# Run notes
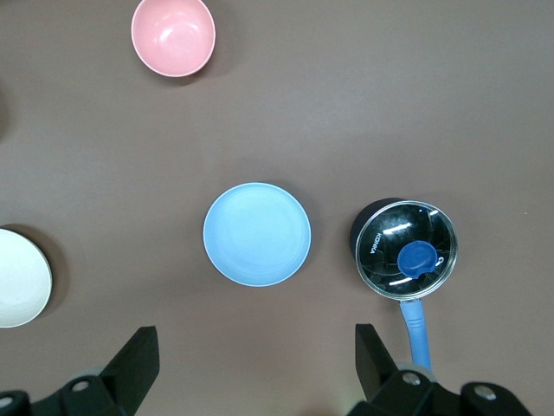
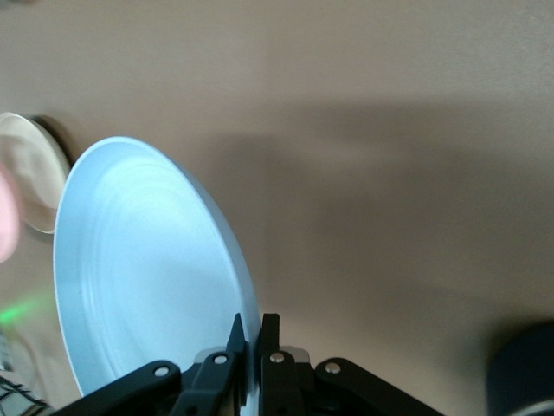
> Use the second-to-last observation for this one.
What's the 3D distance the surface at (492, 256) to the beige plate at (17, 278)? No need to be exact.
Roughly 919 mm in a straight line.
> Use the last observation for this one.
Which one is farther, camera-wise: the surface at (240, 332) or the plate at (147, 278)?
The more distant is the plate at (147, 278).
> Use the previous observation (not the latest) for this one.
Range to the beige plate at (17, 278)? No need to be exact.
That's 640 mm.
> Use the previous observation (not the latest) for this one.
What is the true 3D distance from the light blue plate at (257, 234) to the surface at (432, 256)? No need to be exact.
It's about 306 mm.
